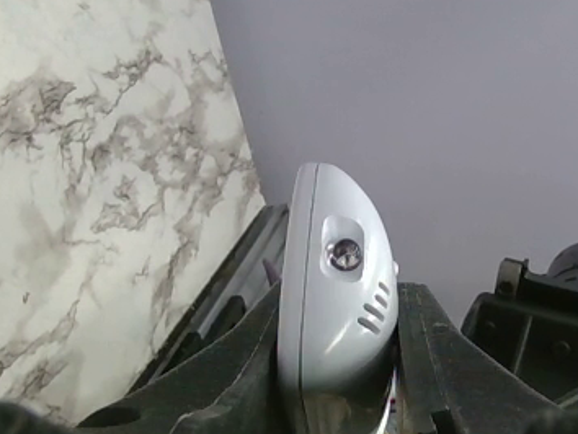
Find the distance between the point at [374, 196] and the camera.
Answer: ~79.2 centimetres
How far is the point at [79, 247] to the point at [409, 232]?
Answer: ~46.0 centimetres
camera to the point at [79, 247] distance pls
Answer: ~44.6 centimetres
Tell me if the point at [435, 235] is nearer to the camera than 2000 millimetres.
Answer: yes
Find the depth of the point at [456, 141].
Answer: ~74.1 centimetres
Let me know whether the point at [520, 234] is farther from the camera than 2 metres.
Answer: no
